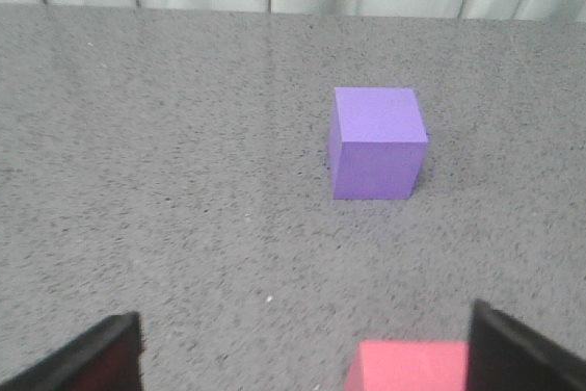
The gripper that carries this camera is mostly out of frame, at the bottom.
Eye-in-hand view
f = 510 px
The purple cube lies ahead of the gripper tips, along the gripper axis, by twenty-five centimetres.
The left/right gap between the gripper fingers and the purple cube measures five centimetres right.
